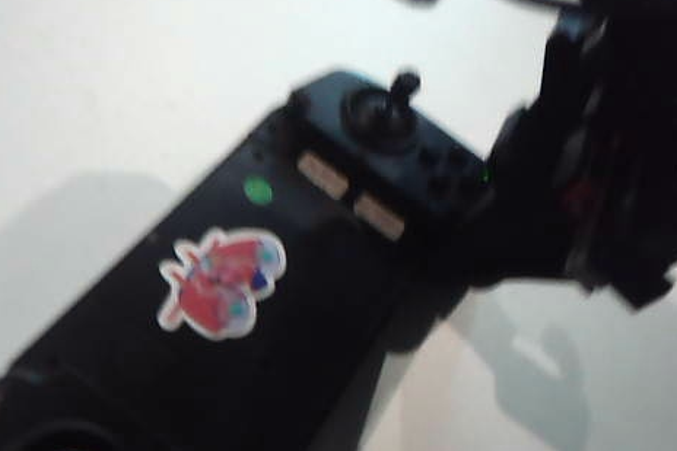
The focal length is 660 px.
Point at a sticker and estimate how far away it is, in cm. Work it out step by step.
Position in the image: (219, 276)
Opposite edges: (167, 282), (272, 285)
Size in the image = √((272 - 167)² + (285 - 282)²) = 105 px
Actual size ≈ 3.2 cm
Depth = focal length × actual size / size in the image = 660 × 3.2 / 105 = 20.1 cm
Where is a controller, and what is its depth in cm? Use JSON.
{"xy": [174, 403], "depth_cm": 17.5}
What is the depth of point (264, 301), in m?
0.201
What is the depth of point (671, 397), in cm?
28.6
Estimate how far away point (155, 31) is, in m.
0.275
